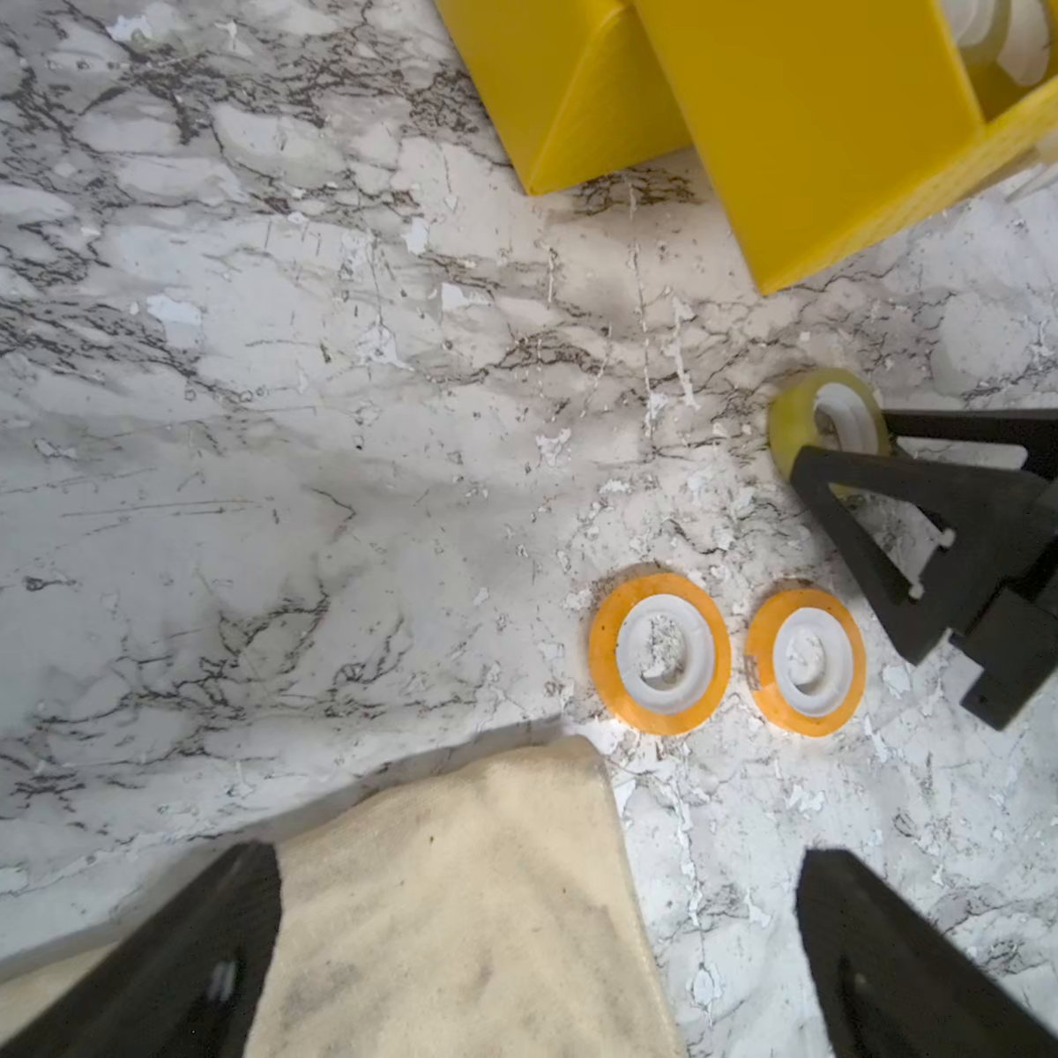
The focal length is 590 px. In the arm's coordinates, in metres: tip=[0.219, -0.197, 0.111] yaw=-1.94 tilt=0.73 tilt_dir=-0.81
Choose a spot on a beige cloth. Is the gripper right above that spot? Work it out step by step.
Beige cloth: at (461, 880)
Where the gripper would land: (429, 771)
Gap right in the image ≈ 0.011 m
Gap up in the image ≈ -0.031 m
Image right, in the arm's axes = (cos(yaw), sin(yaw)) = (cos(-1.94), sin(-1.94)) = (-0.361, -0.933)
Image up, in the arm's axes = (-sin(yaw), cos(yaw)) = (0.933, -0.361)
Move = gap right × image right + gap up × image up = 0.011 × (-0.361, -0.933) + (-0.031) × (0.933, -0.361) = (-0.033, 0.001) m
New position = tip + move = (0.219, -0.197) + (-0.033, 0.001) = (0.186, -0.196) m
Distance to move = √((-0.033)² + 0.001²) = 0.033 m
Lined up (within 0.02 m)? 0.033 ≥ 0.02, so no
